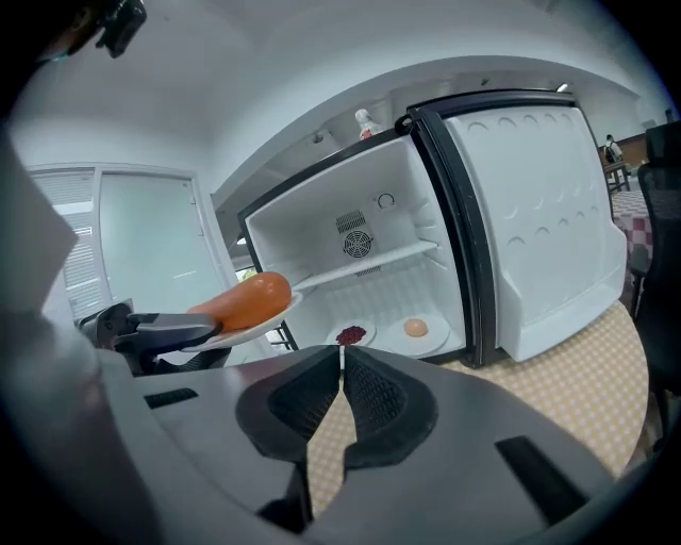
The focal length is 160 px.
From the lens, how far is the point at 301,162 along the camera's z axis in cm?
279.4

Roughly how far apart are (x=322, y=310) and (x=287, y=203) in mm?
345

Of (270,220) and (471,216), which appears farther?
(270,220)

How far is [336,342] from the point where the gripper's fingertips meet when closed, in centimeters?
38.0

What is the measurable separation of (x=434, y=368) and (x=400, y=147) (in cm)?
31.2

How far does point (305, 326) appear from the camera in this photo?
0.421 meters

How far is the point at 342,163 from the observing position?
25.5 centimetres

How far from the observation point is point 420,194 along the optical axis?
26.5cm

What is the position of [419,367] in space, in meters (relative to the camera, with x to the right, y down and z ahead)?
(0.039, 0.050, 0.069)

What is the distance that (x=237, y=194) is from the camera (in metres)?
2.800

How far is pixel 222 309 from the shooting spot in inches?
5.13

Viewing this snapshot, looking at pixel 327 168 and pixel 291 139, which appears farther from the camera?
pixel 291 139

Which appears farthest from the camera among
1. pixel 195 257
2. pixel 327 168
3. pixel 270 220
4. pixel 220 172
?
pixel 220 172

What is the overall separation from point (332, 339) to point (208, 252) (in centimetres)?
149.2

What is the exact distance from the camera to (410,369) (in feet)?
0.225

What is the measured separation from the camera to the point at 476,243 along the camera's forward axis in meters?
0.182

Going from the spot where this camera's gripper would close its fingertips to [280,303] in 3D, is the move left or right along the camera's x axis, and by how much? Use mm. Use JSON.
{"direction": "left", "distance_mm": 49}

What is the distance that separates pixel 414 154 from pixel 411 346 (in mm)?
382

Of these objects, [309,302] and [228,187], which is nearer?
[309,302]

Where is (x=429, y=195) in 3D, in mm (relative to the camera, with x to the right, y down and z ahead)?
(143, -122, 233)

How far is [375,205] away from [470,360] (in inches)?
17.91

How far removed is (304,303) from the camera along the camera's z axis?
447 millimetres

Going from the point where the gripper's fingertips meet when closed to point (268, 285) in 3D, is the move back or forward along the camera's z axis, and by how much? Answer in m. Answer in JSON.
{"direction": "forward", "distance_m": 0.030}

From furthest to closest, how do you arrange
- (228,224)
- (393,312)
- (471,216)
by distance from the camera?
(228,224), (393,312), (471,216)

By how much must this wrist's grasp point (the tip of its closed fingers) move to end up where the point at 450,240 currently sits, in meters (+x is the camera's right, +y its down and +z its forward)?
(0.186, -0.102, 0.129)

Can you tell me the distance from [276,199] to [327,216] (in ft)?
0.701

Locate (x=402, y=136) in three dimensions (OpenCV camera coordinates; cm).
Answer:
(10.1, -22.3, 21.6)
